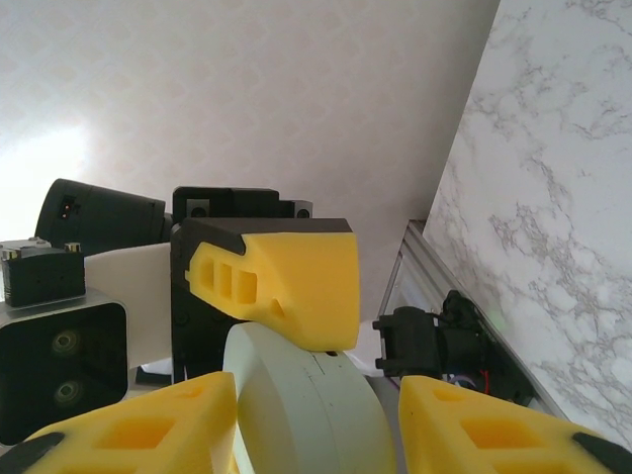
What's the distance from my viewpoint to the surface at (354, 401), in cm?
8.1
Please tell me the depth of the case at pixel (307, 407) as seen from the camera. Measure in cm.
7.8
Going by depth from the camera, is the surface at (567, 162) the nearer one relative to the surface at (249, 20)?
Yep.
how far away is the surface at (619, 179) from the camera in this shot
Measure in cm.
36.5
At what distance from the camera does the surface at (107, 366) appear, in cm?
14.1
